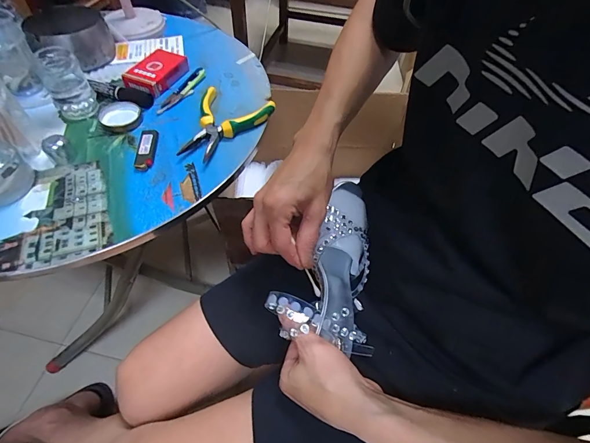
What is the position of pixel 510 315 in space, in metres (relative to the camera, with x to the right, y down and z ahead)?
(0.183, 0.079, 0.286)

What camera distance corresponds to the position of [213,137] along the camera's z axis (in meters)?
0.43

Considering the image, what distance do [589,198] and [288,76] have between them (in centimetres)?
110.6

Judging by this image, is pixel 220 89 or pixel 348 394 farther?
pixel 220 89

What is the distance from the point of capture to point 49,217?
1.208 ft

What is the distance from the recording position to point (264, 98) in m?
0.52

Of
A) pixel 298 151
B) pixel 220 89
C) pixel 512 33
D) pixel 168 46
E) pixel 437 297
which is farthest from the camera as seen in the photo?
pixel 168 46

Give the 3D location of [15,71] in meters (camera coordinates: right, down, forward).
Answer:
(-0.401, -0.215, 0.485)

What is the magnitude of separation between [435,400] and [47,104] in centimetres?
63.2

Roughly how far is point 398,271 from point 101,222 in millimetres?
323

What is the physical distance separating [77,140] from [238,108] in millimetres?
219

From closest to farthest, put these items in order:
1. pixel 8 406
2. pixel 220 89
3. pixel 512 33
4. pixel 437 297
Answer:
pixel 512 33 → pixel 437 297 → pixel 220 89 → pixel 8 406

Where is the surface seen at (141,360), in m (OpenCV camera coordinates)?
(-0.185, 0.168, 0.407)

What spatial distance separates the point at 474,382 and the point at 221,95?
19.27 inches

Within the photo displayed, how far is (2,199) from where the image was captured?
0.37 metres

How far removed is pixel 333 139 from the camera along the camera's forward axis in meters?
0.37

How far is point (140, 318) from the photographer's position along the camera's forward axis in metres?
0.79

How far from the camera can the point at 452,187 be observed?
0.929 ft

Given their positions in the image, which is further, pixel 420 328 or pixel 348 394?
pixel 420 328

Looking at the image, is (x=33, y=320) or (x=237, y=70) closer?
(x=237, y=70)

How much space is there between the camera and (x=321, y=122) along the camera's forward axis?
379mm

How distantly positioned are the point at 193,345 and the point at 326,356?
180mm

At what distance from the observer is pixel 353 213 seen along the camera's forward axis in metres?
0.42
